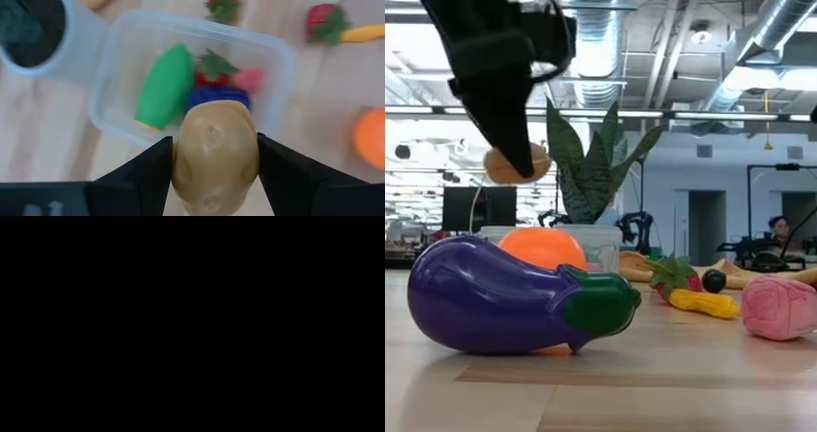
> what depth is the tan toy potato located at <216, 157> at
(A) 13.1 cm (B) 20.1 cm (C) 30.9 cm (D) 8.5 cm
D
